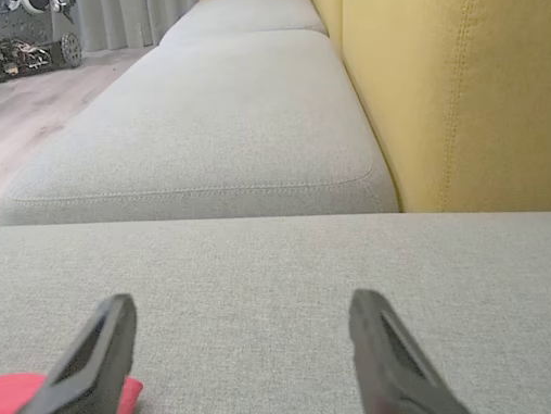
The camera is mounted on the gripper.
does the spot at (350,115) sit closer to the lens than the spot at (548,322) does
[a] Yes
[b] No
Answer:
b
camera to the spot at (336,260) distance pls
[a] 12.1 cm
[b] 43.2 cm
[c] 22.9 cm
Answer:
b
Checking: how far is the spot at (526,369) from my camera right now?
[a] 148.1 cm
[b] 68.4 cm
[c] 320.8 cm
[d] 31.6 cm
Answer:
d
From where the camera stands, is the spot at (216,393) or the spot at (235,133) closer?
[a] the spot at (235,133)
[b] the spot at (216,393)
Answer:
b
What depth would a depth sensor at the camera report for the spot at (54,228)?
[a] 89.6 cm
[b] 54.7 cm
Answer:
b
